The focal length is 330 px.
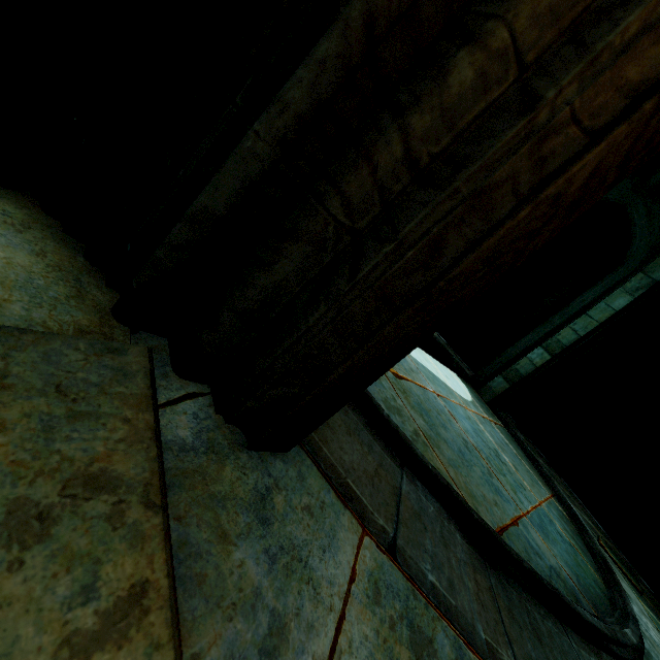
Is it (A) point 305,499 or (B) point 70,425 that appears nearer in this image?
(B) point 70,425

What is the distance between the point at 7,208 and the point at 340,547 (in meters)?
1.48

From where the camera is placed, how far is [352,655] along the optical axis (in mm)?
858

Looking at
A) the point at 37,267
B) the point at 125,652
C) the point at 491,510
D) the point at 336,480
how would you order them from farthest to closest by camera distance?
the point at 491,510, the point at 336,480, the point at 37,267, the point at 125,652

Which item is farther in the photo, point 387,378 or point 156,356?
point 387,378

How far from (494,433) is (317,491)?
5902mm

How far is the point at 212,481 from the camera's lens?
905 mm

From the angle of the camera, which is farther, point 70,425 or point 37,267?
point 37,267

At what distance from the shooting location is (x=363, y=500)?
1.37 meters

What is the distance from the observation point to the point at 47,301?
87 centimetres

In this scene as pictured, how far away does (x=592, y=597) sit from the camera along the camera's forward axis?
3.29 m

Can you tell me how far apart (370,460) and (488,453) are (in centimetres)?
345

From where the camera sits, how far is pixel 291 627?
2.59 ft

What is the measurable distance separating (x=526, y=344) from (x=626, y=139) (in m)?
9.26

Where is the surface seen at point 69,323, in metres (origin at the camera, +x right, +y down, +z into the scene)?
(-0.69, -0.02, 0.88)

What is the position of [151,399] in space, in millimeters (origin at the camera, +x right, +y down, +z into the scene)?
(-394, 153, 726)

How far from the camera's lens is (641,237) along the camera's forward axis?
7922mm

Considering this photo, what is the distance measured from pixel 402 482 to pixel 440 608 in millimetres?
560

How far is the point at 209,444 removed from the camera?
3.22ft

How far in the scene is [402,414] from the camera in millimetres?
2787

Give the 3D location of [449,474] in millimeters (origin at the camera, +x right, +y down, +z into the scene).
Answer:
(940, 1144, 2605)

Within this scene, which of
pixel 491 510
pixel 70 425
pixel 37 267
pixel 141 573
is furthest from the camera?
pixel 491 510

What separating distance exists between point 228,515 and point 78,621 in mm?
455
